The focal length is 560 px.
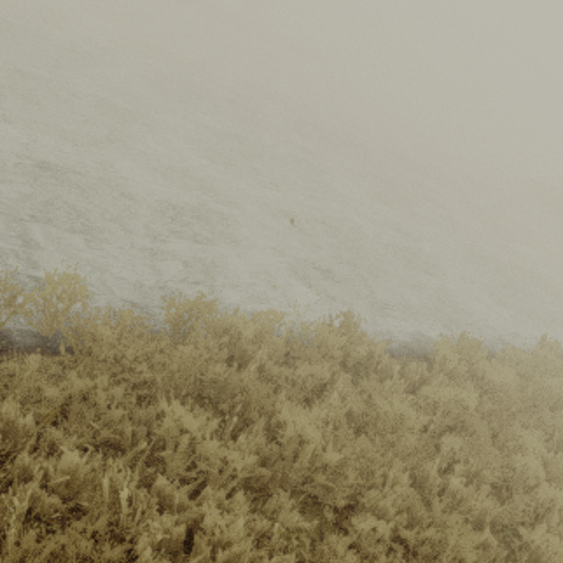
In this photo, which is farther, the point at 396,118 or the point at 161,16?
the point at 396,118

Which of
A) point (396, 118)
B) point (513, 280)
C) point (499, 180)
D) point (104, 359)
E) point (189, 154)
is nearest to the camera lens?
point (104, 359)

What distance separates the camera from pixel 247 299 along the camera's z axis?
7.80 metres

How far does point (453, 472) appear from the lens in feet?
19.2

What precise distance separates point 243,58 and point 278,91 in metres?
8.55

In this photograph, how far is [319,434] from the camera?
15.0ft

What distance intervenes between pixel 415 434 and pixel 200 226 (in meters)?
5.20

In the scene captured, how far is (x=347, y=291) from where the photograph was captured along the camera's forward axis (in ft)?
30.6

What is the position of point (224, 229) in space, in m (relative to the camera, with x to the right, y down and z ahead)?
(-0.88, -0.89, 9.67)

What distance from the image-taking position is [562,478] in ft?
19.1

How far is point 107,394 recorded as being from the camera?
452 centimetres

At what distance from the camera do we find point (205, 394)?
5552 mm

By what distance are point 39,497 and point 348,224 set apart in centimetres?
944

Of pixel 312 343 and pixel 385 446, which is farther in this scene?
pixel 312 343

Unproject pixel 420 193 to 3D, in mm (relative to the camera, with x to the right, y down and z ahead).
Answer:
(4872, -3085, 18738)

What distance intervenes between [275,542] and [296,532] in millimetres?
249

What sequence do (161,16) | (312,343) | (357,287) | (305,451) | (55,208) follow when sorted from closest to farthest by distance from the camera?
(305,451), (312,343), (55,208), (357,287), (161,16)

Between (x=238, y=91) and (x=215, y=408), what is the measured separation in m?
18.5

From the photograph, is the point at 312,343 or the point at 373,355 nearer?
the point at 312,343

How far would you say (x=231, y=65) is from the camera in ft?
92.9

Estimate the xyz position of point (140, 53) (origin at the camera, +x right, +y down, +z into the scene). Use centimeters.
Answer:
(-489, -827, 2088)

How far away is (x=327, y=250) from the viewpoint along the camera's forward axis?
34.8 ft
